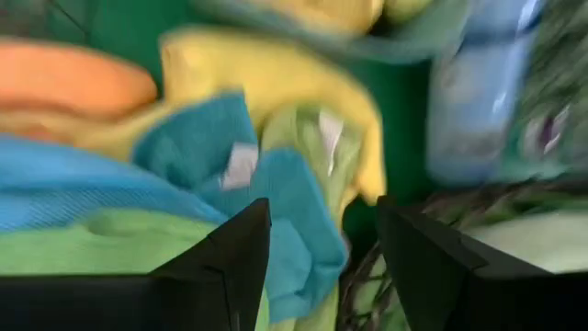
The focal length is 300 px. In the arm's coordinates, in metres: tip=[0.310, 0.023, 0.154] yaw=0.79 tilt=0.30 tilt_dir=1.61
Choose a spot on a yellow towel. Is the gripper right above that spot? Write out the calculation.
Yellow towel: at (275, 83)
Going straight down, the gripper lands at: (275, 167)
Offset right in the picture ≈ -0.001 m
Offset up in the picture ≈ 0.061 m
Picture right, in the arm's axes = (cos(yaw), sin(yaw)) = (cos(0.79), sin(0.79)) = (0.704, 0.710)
Picture up, in the arm's axes = (-sin(yaw), cos(yaw)) = (-0.710, 0.704)
Move = offset right × picture right + offset up × picture up = -0.001 × (0.704, 0.710) + 0.061 × (-0.710, 0.704) = (-0.044, 0.042) m
New position = tip + move = (0.310, 0.023) + (-0.044, 0.042) = (0.266, 0.065) m
Length of the move = √((-0.044)² + 0.042²) = 0.061 m
Lined up (within 0.02 m)? 0.061 ≥ 0.02, so no
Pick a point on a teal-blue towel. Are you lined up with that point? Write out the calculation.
Teal-blue towel: at (275, 192)
Going straight down, the gripper lands at: (275, 167)
Offset right in the picture ≈ -0.001 m
Offset up in the picture ≈ -0.019 m
Picture right, in the arm's axes = (cos(yaw), sin(yaw)) = (cos(0.79), sin(0.79)) = (0.704, 0.710)
Picture up, in the arm's axes = (-sin(yaw), cos(yaw)) = (-0.710, 0.704)
Move = offset right × picture right + offset up × picture up = -0.001 × (0.704, 0.710) + (-0.019) × (-0.710, 0.704) = (0.013, -0.014) m
New position = tip + move = (0.310, 0.023) + (0.013, -0.014) = (0.323, 0.009) m
Length of the move = √(0.013² + (-0.014)²) = 0.019 m
Lined up (within 0.02 m)? 0.019 < 0.02, so yes
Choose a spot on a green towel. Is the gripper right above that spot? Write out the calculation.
Green towel: at (101, 244)
Going straight down, the gripper lands at: (275, 167)
Offset right in the picture ≈ -0.094 m
Offset up in the picture ≈ -0.024 m
Picture right, in the arm's axes = (cos(yaw), sin(yaw)) = (cos(0.79), sin(0.79)) = (0.704, 0.710)
Picture up, in the arm's axes = (-sin(yaw), cos(yaw)) = (-0.710, 0.704)
Move = offset right × picture right + offset up × picture up = -0.094 × (0.704, 0.710) + (-0.024) × (-0.710, 0.704) = (-0.049, -0.084) m
New position = tip + move = (0.310, 0.023) + (-0.049, -0.084) = (0.261, -0.061) m
Length of the move = √((-0.049)² + (-0.084)²) = 0.097 m
Lined up (within 0.02 m)? 0.097 ≥ 0.02, so no
